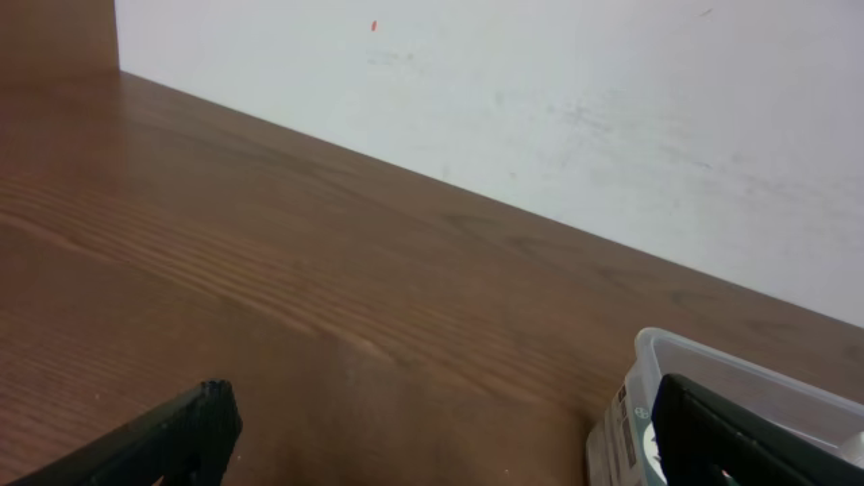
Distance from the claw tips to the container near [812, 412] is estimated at 32 centimeters.
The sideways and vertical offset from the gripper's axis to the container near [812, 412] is 24 centimeters right and 15 centimeters down.
